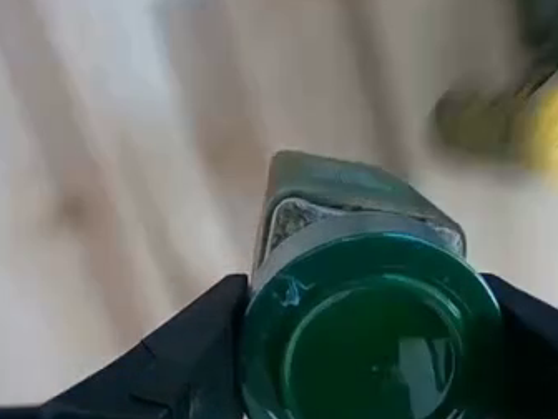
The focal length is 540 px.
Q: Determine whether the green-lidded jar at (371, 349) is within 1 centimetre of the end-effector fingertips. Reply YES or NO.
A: NO
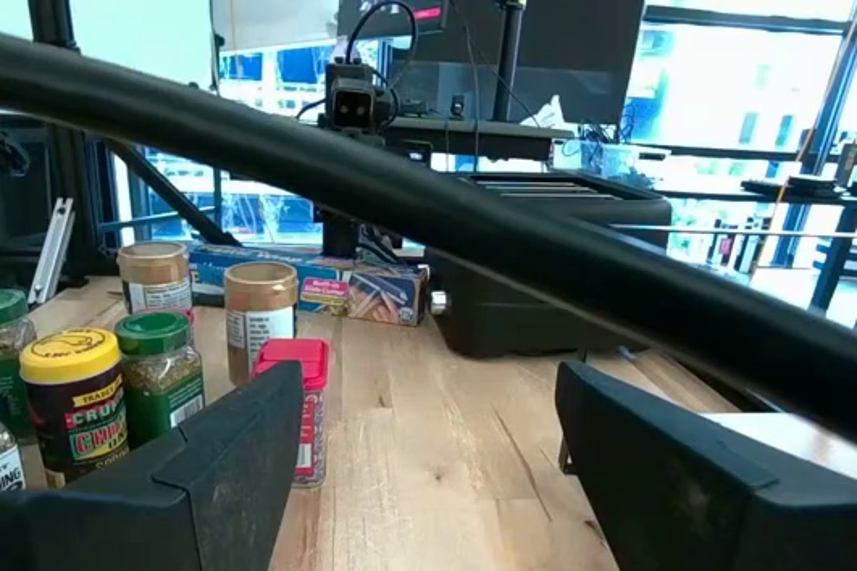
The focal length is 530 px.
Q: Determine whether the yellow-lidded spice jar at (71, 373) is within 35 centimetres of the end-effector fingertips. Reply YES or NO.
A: YES
